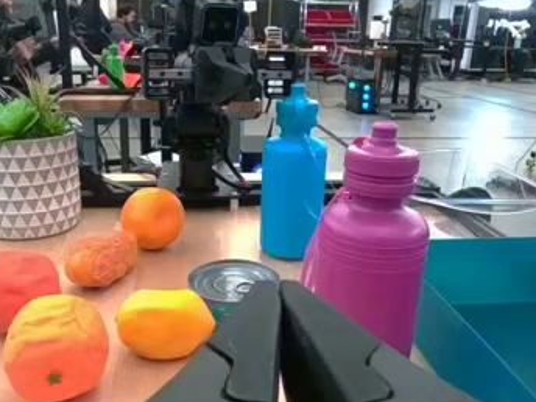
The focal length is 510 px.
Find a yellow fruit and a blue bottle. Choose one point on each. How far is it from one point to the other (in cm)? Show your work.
Yellow fruit: pixel (165, 324), depth ≈ 38.9 cm
Blue bottle: pixel (293, 158), depth ≈ 54.7 cm
Offset in the image plane ≈ 18.7 cm
Depth offset = 54.7 - 38.9 = 15.8 cm
Straight-line distance = √(offset in the image plane² + depth offset²) = √(18.7² + 15.8²) = 24.5 cm
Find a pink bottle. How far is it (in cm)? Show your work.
Pixel: (366, 254)
Edges: (320, 225), (427, 243)
Apparent size = √((427 - 320)² + (243 - 225)²) = 109 px
Actual size ≈ 7.0 cm
Depth = focal length × actual size / apparent size = 510 × 7.0 / 109 = 32.8 cm
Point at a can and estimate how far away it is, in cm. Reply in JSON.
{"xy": [222, 279], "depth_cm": 47.4}
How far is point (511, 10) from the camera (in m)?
5.777
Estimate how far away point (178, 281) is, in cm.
53.5
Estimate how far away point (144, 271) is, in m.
0.557
